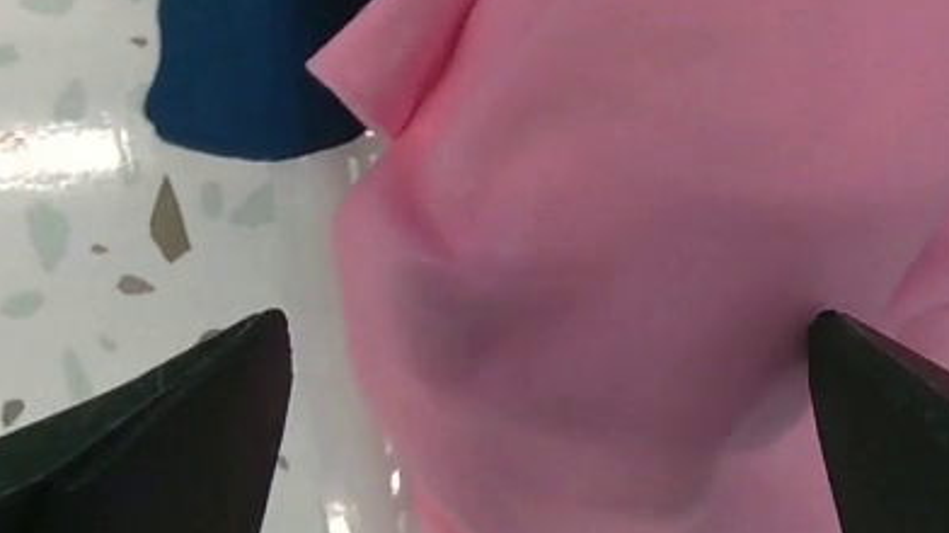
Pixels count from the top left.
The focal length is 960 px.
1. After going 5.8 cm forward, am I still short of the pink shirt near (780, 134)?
No
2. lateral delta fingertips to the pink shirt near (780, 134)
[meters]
Right: 0.037 m
